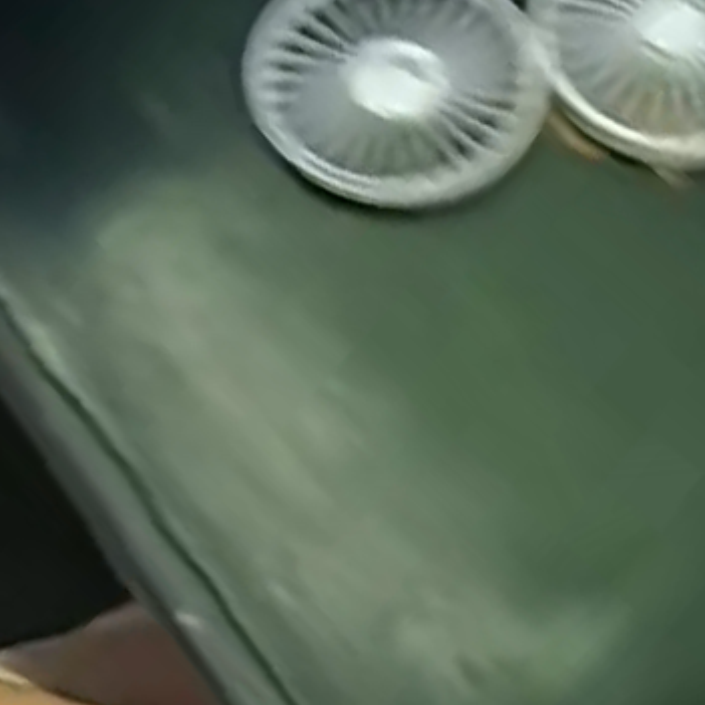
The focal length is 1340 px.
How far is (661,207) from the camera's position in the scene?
41.5 cm

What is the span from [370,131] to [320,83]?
0.079ft

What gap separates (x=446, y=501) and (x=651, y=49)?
0.540ft

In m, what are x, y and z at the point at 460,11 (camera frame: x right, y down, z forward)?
(0.036, -0.112, 0.436)

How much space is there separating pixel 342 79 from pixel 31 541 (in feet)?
2.61

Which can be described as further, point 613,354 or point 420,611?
point 613,354

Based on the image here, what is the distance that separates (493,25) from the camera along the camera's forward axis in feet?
1.42

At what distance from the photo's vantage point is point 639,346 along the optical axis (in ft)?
1.32

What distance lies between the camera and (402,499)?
1.239ft

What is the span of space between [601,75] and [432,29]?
57 millimetres

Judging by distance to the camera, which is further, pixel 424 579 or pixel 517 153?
pixel 517 153

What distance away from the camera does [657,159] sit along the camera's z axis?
41.7 cm

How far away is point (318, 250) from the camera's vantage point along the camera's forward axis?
0.41 m

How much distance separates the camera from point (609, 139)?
417 millimetres

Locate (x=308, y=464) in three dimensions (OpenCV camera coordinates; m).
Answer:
(-0.013, 0.032, 0.382)

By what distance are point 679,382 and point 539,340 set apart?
4.4 centimetres

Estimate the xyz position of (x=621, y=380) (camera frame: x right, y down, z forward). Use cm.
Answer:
(8.1, 0.8, 39.8)

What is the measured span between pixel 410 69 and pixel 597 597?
0.574ft

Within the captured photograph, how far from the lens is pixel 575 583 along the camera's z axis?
0.37 meters

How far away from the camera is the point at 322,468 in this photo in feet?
1.25

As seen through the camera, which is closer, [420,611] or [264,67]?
[420,611]
